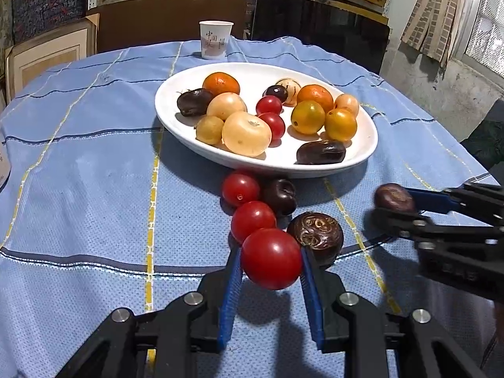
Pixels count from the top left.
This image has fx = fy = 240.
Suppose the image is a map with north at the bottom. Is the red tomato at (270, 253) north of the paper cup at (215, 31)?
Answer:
yes
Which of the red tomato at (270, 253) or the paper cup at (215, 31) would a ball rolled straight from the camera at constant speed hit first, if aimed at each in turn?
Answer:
the red tomato
